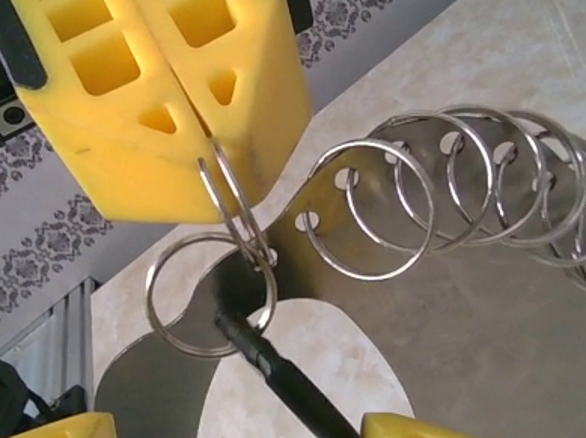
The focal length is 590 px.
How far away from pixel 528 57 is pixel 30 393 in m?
0.577

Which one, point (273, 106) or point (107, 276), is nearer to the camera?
point (273, 106)

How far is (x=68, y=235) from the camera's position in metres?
0.782

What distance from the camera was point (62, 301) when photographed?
814 millimetres

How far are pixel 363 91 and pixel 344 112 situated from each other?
37 millimetres

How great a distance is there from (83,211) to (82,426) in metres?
0.737

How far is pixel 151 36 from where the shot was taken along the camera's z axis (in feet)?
0.326

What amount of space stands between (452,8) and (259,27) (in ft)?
2.353

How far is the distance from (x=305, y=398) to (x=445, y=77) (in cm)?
60.5

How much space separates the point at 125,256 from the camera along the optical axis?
32.34 inches

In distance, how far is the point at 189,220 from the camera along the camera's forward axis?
10.7cm

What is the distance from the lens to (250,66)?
0.097m

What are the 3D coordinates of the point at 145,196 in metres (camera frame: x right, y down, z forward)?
(-0.026, -0.004, 0.104)

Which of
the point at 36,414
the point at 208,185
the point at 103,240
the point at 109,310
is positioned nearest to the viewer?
the point at 208,185

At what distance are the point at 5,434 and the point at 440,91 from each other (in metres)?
0.532

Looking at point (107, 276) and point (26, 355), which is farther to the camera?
point (107, 276)

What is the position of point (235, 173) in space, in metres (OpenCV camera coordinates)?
(-0.009, -0.007, 0.096)

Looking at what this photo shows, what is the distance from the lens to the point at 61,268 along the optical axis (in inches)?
31.43

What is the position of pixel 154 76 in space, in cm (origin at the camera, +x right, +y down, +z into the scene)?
(-2.3, -2.4, 9.7)

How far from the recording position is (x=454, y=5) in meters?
0.753

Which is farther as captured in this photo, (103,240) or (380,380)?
(103,240)

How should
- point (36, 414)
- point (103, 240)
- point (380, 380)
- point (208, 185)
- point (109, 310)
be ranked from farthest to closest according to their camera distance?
point (103, 240) → point (109, 310) → point (36, 414) → point (380, 380) → point (208, 185)

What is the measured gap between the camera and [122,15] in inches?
3.96
